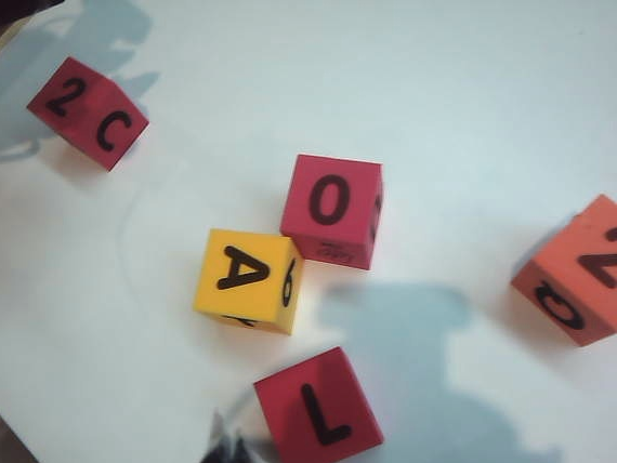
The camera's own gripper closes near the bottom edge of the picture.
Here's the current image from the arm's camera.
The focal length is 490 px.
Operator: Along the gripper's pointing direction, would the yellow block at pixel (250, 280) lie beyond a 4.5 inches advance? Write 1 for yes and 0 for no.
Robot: 1
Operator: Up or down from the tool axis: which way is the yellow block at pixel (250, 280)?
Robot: down
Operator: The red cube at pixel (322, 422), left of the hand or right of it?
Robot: right
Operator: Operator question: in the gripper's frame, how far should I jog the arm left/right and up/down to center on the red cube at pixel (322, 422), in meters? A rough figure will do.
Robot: right: 0.03 meters, down: 0.12 meters
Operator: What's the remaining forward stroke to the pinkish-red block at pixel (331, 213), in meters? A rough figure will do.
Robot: approx. 0.19 meters
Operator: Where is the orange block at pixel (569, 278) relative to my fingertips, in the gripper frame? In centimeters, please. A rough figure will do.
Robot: right: 15 centimeters, down: 5 centimeters, forward: 14 centimeters
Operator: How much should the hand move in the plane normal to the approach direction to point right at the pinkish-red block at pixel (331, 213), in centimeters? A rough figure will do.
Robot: right: 4 centimeters, down: 4 centimeters
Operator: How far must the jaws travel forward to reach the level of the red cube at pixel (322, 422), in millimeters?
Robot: approx. 105 millimeters
